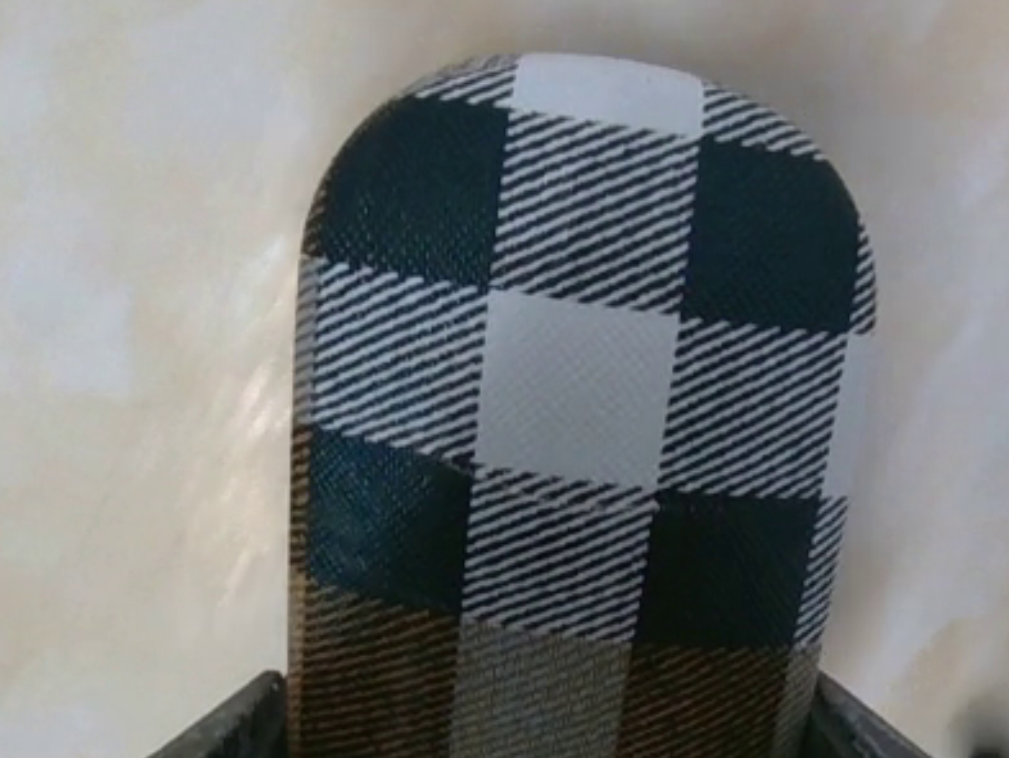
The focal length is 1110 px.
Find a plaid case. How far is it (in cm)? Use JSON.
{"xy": [589, 271], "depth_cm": 10.5}
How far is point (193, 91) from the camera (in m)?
0.13
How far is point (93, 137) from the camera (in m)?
0.13
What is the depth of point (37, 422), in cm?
14.5
